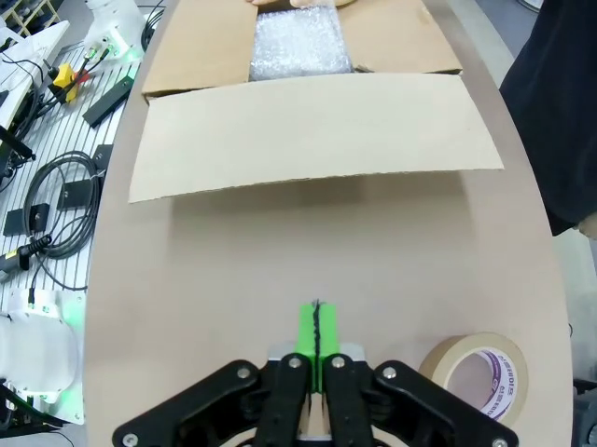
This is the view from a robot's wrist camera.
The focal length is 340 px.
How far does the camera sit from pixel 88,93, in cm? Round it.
69
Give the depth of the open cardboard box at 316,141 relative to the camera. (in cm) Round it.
27
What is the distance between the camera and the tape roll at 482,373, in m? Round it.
0.30
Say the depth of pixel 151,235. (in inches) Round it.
15
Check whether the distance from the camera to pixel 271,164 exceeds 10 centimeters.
Yes
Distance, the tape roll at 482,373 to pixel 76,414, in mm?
616
